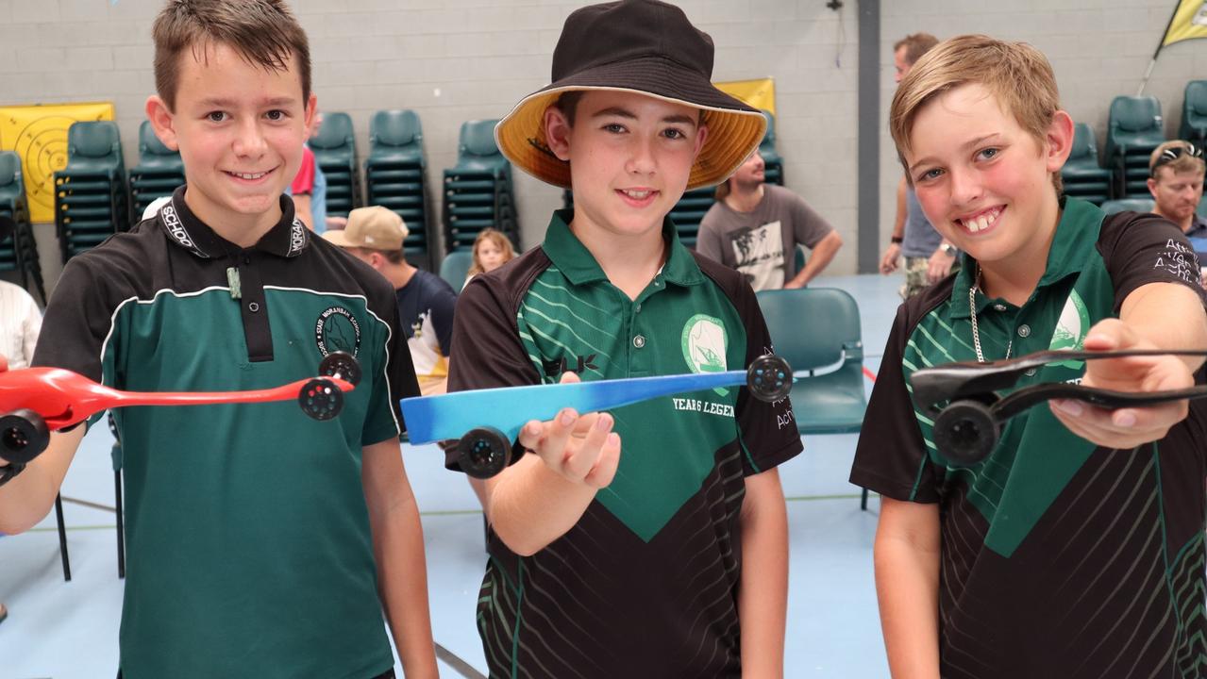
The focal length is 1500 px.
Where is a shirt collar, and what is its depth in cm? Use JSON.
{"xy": [592, 269], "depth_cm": 186.8}
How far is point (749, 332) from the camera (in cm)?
190.0
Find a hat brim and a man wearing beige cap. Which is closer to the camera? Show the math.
Hat brim: at (643, 81), depth: about 179.0 cm
Man wearing beige cap: at (410, 290), depth: about 402.4 cm
Comparison: 179.0 < 402.4
Closer: hat brim
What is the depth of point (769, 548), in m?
1.89
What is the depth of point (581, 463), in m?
1.63
